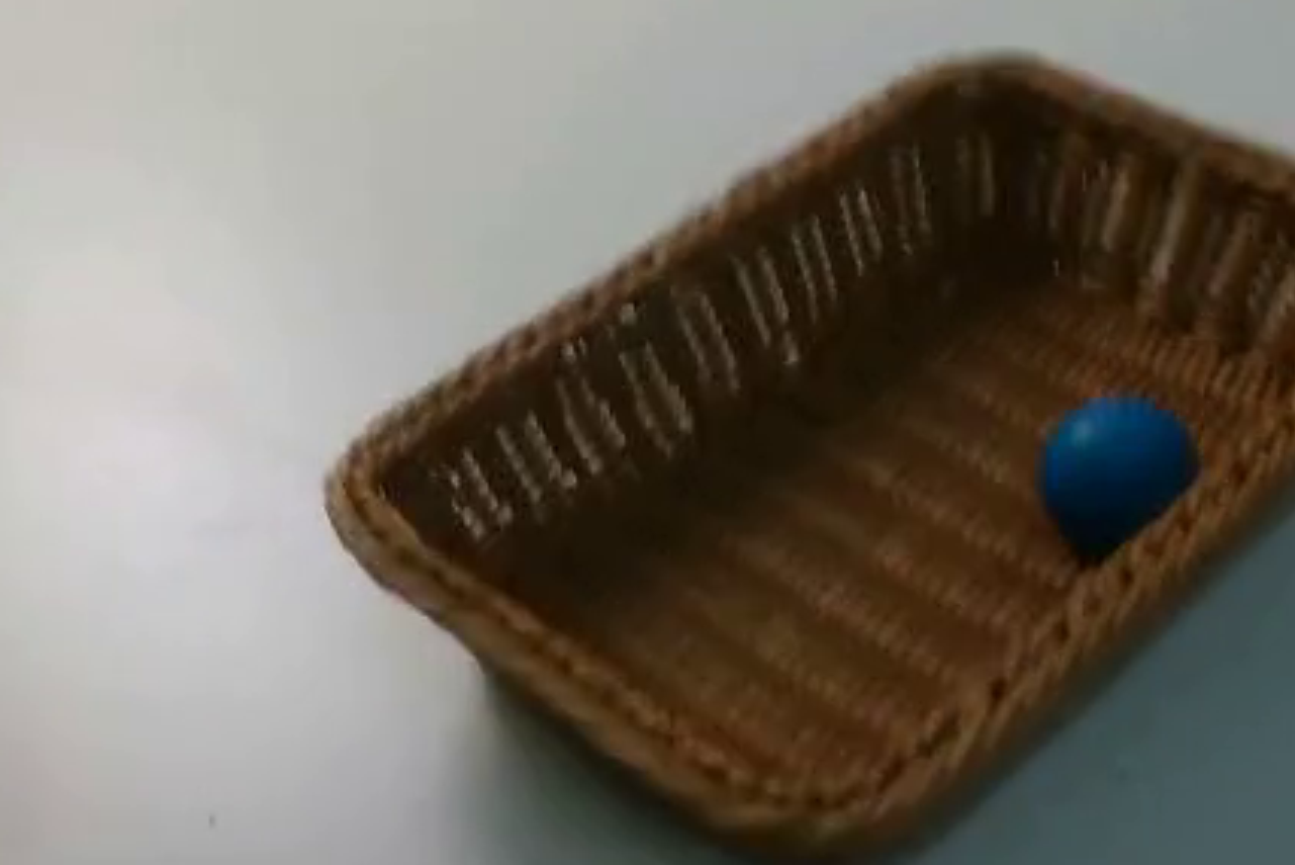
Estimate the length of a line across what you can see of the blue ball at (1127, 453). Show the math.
Real size ≈ 4.3 cm
Edge pixels: (1049, 512), (1175, 418)
Size in pixels = √((1175 - 1049)² + (512 - 418)²) = 157 px
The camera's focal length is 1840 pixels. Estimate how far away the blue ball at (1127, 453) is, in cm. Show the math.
Distance from the camera = focal length × real size / size in pixels = 1840 × 4.3 / 157 = 50.4 cm
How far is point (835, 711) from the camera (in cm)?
50.3
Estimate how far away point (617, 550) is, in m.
0.55
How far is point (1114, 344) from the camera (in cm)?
60.7
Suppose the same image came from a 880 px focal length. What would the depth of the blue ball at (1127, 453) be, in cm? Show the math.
Distance from the camera = focal length × real size / size in pixels = 880 × 4.3 / 157 = 24.1 cm
